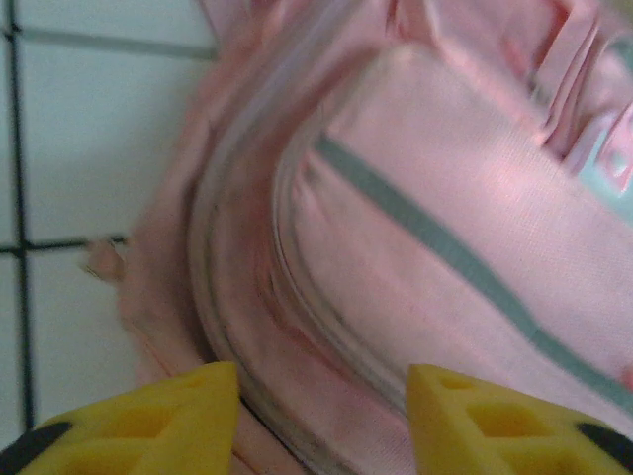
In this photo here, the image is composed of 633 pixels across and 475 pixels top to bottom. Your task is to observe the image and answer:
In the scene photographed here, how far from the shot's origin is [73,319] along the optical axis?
0.140m

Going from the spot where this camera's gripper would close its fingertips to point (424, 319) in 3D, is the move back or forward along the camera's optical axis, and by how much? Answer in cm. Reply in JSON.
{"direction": "forward", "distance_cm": 3.1}

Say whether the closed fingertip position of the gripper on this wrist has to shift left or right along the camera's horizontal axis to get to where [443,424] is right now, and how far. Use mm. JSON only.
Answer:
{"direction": "right", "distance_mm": 20}

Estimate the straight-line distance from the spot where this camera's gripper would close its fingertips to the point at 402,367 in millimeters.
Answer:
33

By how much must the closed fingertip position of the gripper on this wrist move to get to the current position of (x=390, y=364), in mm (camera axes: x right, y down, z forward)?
(21, 3, 22)

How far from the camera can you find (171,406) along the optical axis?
71mm

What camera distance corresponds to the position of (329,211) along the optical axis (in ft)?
0.409

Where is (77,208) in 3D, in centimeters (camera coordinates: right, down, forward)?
(-9.4, -1.2, 15.3)

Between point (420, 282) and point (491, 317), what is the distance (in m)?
0.030

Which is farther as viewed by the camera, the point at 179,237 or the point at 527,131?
the point at 527,131

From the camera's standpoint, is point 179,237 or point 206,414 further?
point 179,237

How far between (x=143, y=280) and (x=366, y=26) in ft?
0.452

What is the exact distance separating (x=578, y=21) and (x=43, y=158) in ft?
1.051

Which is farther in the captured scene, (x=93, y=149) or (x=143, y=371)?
(x=93, y=149)

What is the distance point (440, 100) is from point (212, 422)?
14.9 cm

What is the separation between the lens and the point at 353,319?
0.380 feet

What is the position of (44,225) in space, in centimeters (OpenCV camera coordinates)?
(-10.2, -0.5, 14.6)

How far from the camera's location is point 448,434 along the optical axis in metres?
0.063

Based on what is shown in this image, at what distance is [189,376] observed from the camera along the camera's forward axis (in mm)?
82

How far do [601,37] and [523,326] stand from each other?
0.236m

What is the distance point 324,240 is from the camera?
0.394ft

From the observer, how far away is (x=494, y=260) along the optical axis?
0.146 m

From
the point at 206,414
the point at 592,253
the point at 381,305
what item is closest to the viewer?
the point at 206,414

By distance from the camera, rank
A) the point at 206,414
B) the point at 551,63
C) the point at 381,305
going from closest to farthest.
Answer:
the point at 206,414 → the point at 381,305 → the point at 551,63

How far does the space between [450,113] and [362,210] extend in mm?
68

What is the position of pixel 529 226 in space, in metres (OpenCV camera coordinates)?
(0.088, -0.006, 0.160)

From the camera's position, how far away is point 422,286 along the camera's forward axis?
128mm
